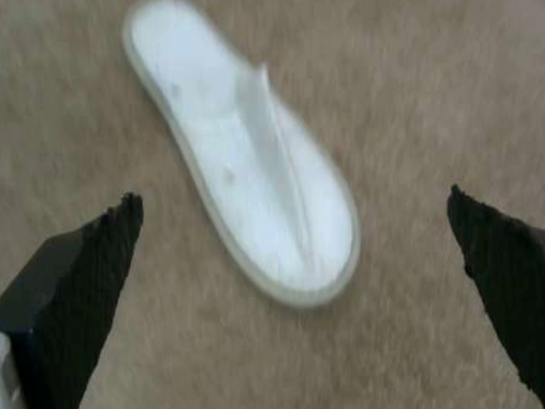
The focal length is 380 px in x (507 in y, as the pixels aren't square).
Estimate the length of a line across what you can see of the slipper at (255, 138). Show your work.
Real span: about 10.6 cm
Opposite edges: (192, 175), (296, 115)
Span in the image = sqrt((296 - 192)^2 + (175 - 115)^2) = 120 px
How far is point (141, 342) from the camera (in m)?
0.26
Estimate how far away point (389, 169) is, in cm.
35.3
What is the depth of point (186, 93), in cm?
31.8
